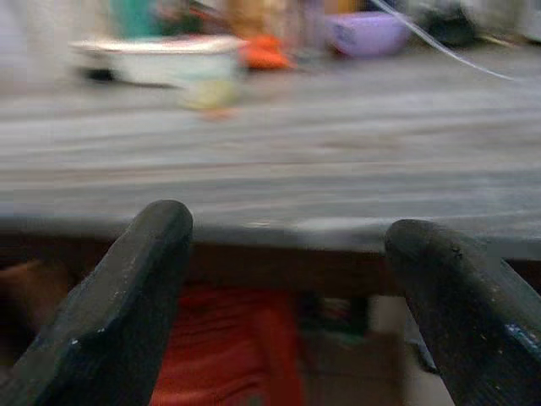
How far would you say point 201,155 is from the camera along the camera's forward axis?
272 mm

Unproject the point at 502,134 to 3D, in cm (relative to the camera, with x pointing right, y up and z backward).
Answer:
(18.2, 5.3, -26.8)

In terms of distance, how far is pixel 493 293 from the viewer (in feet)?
0.208

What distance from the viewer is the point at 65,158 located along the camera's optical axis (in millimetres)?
287

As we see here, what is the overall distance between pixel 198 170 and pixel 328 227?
0.114 m

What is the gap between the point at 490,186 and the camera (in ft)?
0.675

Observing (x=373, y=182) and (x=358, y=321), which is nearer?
(x=373, y=182)

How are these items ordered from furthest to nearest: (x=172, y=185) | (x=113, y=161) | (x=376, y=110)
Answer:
1. (x=376, y=110)
2. (x=113, y=161)
3. (x=172, y=185)

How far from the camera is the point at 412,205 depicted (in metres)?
0.194

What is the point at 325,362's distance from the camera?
34.88 inches

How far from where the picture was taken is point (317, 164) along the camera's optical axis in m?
0.246

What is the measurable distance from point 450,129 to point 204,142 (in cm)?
20.6

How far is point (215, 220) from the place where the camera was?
197 millimetres

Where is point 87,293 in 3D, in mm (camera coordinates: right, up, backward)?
(-34, -17, -61)

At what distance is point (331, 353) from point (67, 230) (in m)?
0.844

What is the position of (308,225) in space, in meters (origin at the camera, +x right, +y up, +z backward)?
(0.019, -0.014, -0.187)

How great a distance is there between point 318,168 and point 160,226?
6.71 inches

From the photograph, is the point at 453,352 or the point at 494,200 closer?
the point at 453,352

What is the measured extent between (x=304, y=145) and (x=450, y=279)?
0.210m

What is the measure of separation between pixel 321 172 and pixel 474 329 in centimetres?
17.5

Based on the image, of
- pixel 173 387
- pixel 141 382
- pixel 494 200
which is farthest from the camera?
pixel 173 387

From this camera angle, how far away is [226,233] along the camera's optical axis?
0.632 ft

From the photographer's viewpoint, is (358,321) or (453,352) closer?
(453,352)
